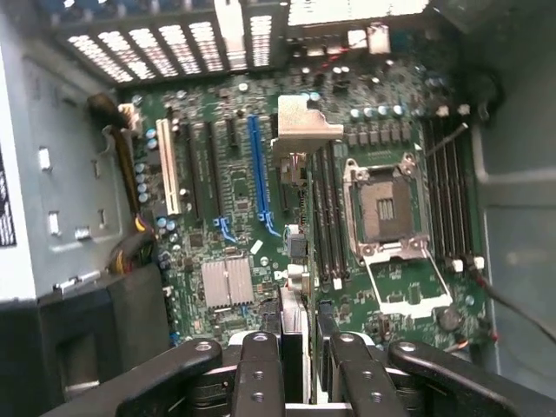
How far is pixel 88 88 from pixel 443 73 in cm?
31.4

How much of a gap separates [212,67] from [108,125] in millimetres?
100

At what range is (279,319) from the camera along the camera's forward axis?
13.2 cm

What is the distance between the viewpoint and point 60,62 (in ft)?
0.746

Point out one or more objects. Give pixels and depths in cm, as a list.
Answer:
- gpu (294, 321): 13.4 cm
- open CPU socket (381, 208): 32.6 cm

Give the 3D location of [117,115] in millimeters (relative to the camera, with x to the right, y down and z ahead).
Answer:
(-121, -73, 258)

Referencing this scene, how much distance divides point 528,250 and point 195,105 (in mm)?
312

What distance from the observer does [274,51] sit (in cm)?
28.5

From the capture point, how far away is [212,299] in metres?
0.314

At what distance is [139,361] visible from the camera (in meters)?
0.233

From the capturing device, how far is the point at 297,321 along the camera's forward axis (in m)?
0.134

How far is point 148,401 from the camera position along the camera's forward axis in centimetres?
8.0

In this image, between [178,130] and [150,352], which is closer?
[150,352]

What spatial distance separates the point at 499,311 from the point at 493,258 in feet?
0.166

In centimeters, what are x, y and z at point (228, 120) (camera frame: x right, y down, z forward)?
(-4.5, -8.4, 31.1)

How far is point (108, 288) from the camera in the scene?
0.207 metres

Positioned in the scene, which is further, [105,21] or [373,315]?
[373,315]

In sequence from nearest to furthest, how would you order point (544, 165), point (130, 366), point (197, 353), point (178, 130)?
point (197, 353) → point (130, 366) → point (544, 165) → point (178, 130)
